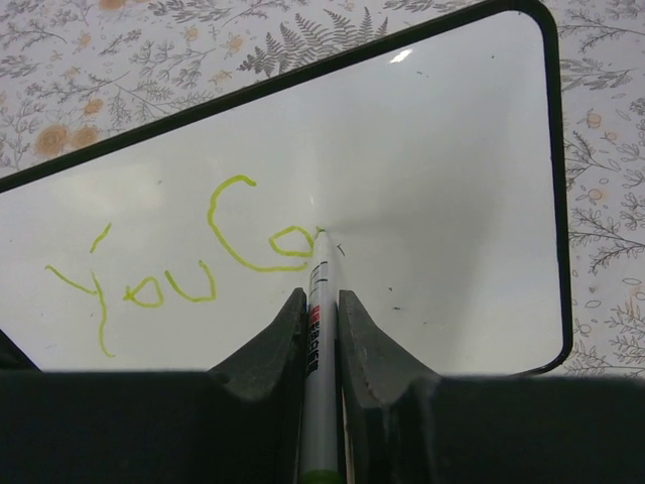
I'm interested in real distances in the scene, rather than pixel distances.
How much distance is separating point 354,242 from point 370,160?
0.141 feet

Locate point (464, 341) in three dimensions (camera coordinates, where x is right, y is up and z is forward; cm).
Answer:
(8.2, -5.8, 25.1)

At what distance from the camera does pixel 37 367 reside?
9.73 inches

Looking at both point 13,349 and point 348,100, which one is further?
point 13,349

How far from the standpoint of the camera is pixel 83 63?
0.495 meters

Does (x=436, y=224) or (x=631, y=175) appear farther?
(x=631, y=175)

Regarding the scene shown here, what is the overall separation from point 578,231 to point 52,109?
52.8cm

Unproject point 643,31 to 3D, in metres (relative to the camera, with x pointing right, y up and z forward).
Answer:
(0.277, 0.181, 0.371)

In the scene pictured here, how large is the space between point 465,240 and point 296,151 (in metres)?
0.095

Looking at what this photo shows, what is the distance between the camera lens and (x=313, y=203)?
20.1 centimetres

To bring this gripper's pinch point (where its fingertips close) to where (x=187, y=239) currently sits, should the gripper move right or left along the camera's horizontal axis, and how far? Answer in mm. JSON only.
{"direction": "left", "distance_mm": 65}

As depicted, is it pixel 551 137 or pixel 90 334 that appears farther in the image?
pixel 90 334

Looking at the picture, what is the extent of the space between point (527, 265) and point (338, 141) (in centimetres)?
12.2

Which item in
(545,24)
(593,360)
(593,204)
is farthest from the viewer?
(593,204)

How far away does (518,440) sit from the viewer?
31mm

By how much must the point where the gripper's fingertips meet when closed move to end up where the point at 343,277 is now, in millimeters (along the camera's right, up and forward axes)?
(10, 2, 75)

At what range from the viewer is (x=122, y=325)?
0.770 feet

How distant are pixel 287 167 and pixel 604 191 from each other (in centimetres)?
26.7

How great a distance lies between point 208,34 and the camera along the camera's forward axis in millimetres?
473

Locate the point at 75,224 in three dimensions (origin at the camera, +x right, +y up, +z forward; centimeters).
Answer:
(-11.4, 0.8, 20.1)

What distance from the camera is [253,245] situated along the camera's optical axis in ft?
0.697

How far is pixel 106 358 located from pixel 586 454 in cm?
26.4

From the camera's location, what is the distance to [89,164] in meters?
0.186

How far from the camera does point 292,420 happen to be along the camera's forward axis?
0.079 m

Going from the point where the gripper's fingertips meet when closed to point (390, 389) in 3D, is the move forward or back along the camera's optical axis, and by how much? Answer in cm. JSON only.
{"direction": "back", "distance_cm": 7.8}

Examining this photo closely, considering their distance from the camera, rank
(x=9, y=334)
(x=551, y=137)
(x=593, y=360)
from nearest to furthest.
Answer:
(x=551, y=137) < (x=9, y=334) < (x=593, y=360)

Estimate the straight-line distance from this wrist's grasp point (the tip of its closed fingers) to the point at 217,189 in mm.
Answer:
79
